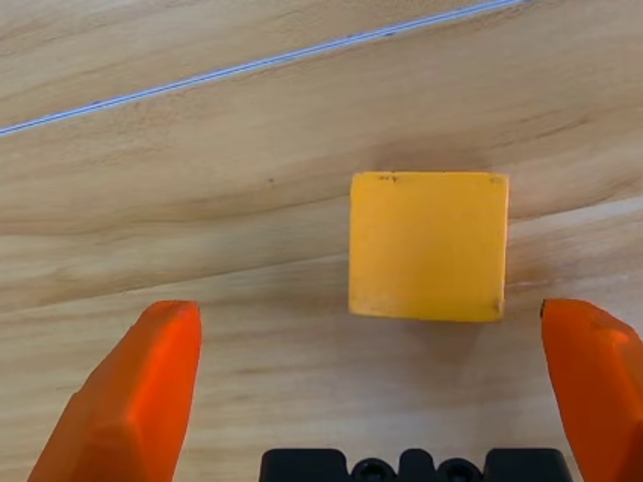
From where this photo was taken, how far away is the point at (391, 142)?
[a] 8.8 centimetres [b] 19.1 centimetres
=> b
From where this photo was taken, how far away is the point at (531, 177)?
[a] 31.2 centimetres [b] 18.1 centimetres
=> b
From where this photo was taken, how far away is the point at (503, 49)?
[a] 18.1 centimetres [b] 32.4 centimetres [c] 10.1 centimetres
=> a
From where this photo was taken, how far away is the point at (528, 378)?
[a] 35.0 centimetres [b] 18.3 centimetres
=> b
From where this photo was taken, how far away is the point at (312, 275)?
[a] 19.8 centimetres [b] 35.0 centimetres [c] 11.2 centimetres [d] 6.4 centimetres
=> a
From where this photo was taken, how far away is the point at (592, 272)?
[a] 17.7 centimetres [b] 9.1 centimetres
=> a
